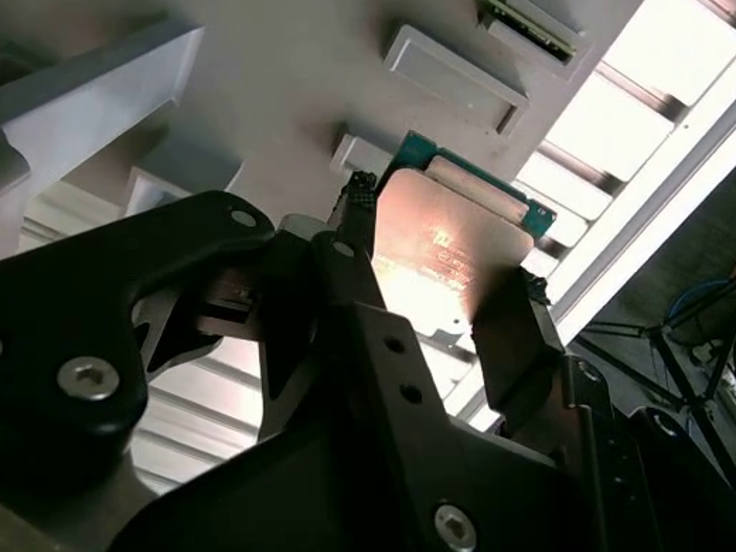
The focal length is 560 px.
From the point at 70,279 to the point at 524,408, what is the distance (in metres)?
0.093

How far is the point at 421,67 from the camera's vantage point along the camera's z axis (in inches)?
8.48

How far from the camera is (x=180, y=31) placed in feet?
0.706

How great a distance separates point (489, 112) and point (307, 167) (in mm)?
82

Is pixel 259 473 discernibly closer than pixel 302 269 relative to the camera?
Yes

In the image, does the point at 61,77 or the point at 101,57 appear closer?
the point at 61,77

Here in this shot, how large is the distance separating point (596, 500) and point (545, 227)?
8.0 centimetres

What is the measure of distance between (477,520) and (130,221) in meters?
0.070

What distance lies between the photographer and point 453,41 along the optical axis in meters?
0.219

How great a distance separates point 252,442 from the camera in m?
0.363

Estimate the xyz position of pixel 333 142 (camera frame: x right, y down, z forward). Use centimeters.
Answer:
(-1.5, -5.7, 24.5)

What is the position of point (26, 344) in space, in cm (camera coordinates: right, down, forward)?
(-3.9, 0.8, 6.6)

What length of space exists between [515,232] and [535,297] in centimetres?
1.7

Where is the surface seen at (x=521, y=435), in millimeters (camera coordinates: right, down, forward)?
(32, 33, 115)

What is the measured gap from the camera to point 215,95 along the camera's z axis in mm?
238

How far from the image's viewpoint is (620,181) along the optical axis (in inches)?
9.96

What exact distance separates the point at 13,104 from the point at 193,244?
0.071 meters

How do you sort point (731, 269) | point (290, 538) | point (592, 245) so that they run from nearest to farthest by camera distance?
point (290, 538) < point (592, 245) < point (731, 269)

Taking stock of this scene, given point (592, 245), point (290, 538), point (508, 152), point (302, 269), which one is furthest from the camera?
point (592, 245)

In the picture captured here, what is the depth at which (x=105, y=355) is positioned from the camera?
6.9 centimetres

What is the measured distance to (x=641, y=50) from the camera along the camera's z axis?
0.220m

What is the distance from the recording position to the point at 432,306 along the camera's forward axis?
0.155m

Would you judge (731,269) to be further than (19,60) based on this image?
Yes
